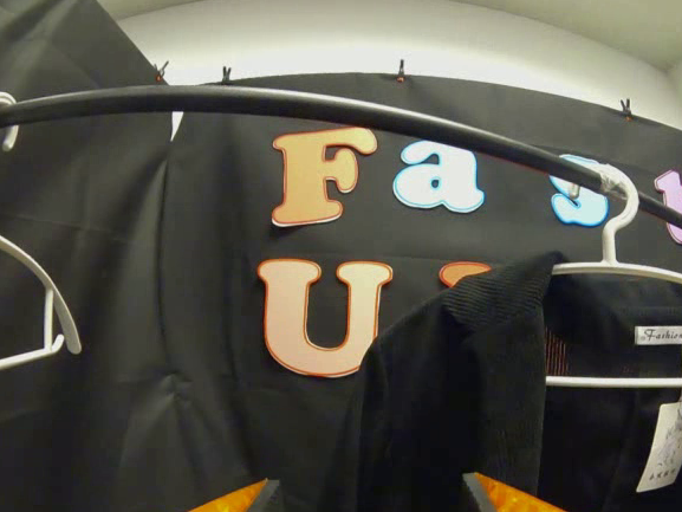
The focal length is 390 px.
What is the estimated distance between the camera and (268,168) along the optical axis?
105.5 centimetres

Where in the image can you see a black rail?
(325, 111)

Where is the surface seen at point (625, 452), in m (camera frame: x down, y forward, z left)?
(0.156, 0.184, -0.211)

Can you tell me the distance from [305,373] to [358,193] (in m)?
0.551

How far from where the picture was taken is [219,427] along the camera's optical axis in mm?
932

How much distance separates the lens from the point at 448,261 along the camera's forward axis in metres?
0.921

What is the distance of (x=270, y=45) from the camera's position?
1246 millimetres

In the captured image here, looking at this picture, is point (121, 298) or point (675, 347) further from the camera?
point (121, 298)

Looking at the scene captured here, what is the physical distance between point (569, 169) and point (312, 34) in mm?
1389

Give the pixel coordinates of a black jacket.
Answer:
(446, 448)

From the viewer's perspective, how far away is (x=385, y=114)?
214 mm

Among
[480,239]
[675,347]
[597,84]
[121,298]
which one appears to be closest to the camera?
[675,347]

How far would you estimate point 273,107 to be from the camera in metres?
0.195

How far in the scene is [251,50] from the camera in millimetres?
1246

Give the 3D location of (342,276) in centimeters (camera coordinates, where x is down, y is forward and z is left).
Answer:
(5.6, 94.0, -0.3)

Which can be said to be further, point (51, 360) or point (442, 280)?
point (442, 280)

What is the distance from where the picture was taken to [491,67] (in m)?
1.146

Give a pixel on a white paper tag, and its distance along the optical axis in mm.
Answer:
(667, 447), 165 mm

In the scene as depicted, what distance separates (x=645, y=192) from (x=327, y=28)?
4.344 feet

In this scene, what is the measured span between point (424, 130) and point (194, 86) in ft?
0.467
